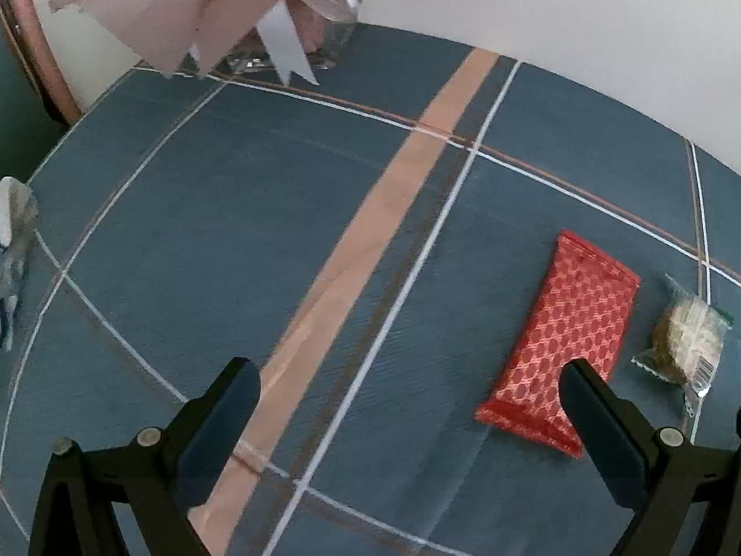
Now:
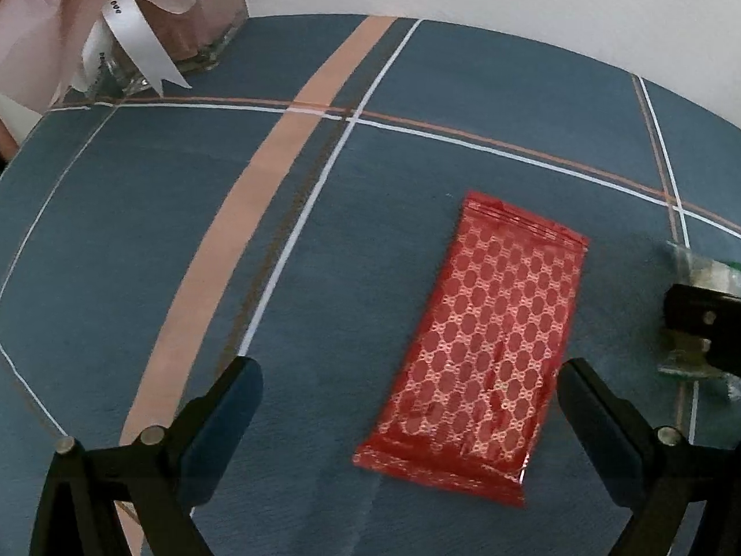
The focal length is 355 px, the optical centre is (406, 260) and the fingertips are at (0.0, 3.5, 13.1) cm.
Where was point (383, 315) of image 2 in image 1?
[498, 312]
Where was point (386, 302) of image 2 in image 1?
[501, 303]
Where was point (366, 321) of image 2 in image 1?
[485, 315]
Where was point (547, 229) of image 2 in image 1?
[613, 267]
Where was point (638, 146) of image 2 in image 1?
[683, 206]
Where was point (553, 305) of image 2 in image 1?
[614, 322]
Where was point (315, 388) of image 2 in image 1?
[444, 362]
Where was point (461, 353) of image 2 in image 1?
[554, 346]
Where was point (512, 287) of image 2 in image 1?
[589, 306]
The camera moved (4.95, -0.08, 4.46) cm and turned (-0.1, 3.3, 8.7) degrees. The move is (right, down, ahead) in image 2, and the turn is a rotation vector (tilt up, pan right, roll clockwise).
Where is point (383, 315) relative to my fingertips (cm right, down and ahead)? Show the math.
Same point in image 1: (498, 312)
Lens distortion: small
With the camera's turn undone = (498, 312) rotated by (0.1, -3.3, -8.7) degrees = (483, 298)
Disparity in x = 483 − 383 = 100 px
Pixels from centre = 483 − 406 = 77 px
Depth = (focal length × move right − pixels from centre × move ahead) / disparity = (355 × 4.95 − 77 × 4.46) / 100 = (1757.25 − 343.42) / 100 = 1413.83 / 100 = 14.1 cm
Right of the camera = (x − centre x) × depth / focal length = (383 − 406) × 14.1 / 355 = -0.9 cm
Down from the camera = (y − centre y) × depth / focal length = (315 − 260) × 14.1 / 355 = 2.2 cm
Offset = (right, down, depth) − fingertips = (-0.9, 2.2, 14.1) − (0.0, 3.5, 13.1) = (-0.9, -1.3, 1.0) cm
If I closed now, would that point be between the fingertips? maybe
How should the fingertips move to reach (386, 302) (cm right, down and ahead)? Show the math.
Same point in image 1: (501, 303)
Lens distortion: small
With the camera's turn undone = (501, 303) rotated by (0.1, -3.3, -8.7) degrees = (485, 289)
Disparity in x = 485 − 386 = 99 px
Pixels from centre = 485 − 406 = 79 px
Depth = (focal length × move right − pixels from centre × move ahead) / disparity = (355 × 4.95 − 79 × 4.46) / 99 = (1757.25 − 352.34) / 99 = 1404.91 / 99 = 14.2 cm
Right of the camera = (x − centre x) × depth / focal length = (386 − 406) × 14.2 / 355 = -0.8 cm
Down from the camera = (y − centre y) × depth / focal length = (302 − 260) × 14.2 / 355 = 1.7 cm
Offset = (right, down, depth) − fingertips = (-0.8, 1.7, 14.2) − (0.0, 3.5, 13.1) = (-0.8, -1.8, 1.1) cm
If I closed now, would that point be between the fingertips? no
